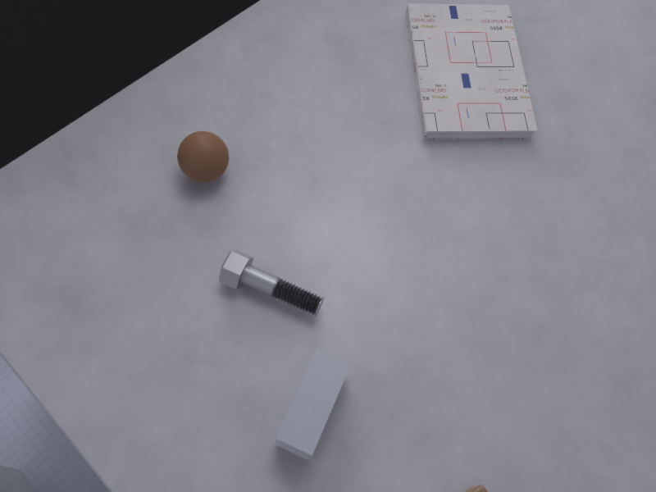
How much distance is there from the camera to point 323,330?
1.947 feet

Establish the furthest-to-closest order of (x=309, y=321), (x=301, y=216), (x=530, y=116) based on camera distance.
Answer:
(x=530, y=116) → (x=301, y=216) → (x=309, y=321)

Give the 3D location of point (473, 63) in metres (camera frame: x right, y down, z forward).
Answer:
(0.166, -0.208, 0.716)

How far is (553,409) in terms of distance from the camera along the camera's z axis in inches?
22.83

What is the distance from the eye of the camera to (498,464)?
55.6cm

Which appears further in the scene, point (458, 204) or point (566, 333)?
point (458, 204)

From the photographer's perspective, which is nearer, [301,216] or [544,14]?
[301,216]

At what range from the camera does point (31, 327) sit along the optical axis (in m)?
0.573

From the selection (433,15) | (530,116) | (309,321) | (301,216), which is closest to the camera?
(309,321)

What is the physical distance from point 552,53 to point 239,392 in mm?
537

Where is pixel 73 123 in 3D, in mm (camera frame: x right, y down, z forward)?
(-269, -129, 663)

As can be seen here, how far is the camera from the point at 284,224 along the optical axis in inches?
25.00

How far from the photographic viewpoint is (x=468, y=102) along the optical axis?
2.276 ft

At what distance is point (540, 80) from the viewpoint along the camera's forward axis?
2.416 ft

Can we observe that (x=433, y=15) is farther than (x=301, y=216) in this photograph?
Yes

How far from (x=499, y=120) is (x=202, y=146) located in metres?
0.321

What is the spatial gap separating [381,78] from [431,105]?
0.072 metres

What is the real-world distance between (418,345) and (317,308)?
0.339 feet

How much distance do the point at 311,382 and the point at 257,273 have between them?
11.7 cm

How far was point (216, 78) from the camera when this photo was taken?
701 mm

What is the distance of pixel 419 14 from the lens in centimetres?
74.0

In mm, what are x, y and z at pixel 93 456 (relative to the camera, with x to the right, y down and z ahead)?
(-198, 178, 533)

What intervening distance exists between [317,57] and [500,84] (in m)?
0.210
